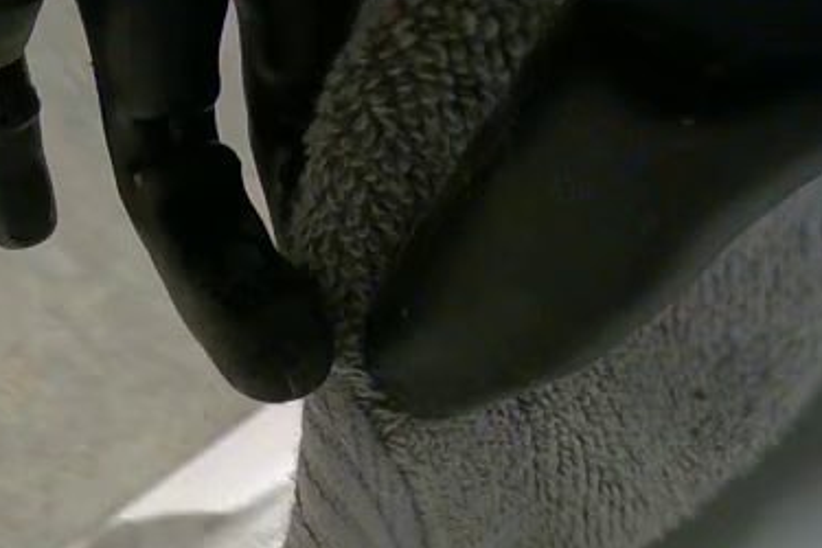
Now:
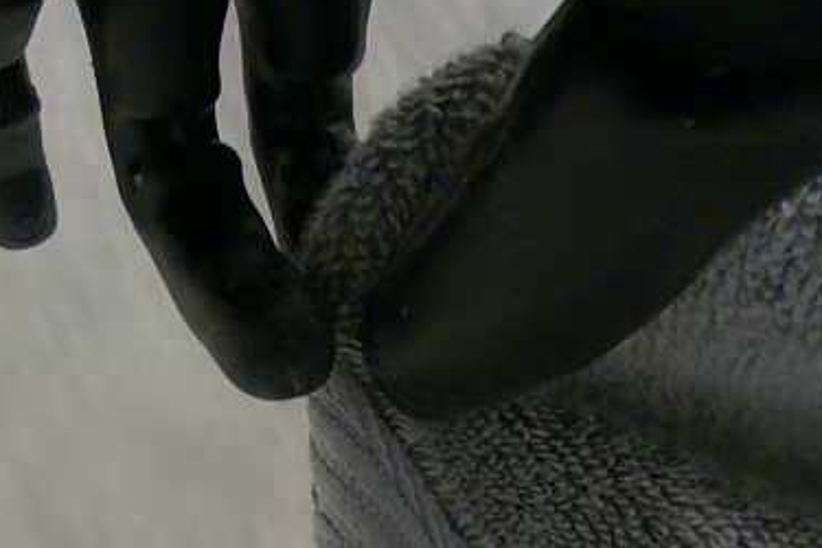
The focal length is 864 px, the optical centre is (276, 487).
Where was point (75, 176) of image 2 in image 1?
out of view
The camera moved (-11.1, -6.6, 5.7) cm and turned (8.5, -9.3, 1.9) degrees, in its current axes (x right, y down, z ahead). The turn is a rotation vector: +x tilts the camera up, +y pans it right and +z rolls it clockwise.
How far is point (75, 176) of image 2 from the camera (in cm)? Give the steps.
In image 1: out of view, so can't triangulate
Depth by eye ≈ 56.5 cm
